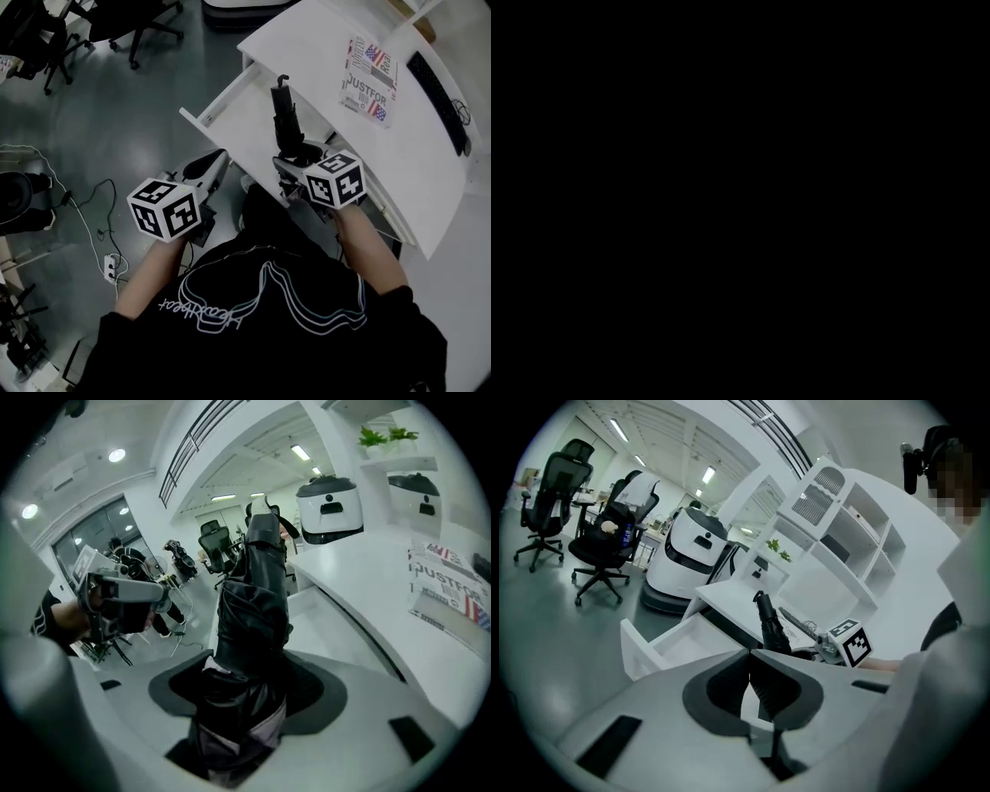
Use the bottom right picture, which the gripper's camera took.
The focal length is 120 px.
Operator: camera to the surface at (700, 573) longer than camera to the surface at (769, 514)? Answer yes or no.
Robot: no
Operator: Am I right that the surface at (670, 645) is closer to the camera than the surface at (752, 581), or not? Answer yes or no.
Robot: yes
Operator: Compute the depth of the surface at (815, 576) in camera coordinates. Roughly is fine.
Robot: around 112 centimetres
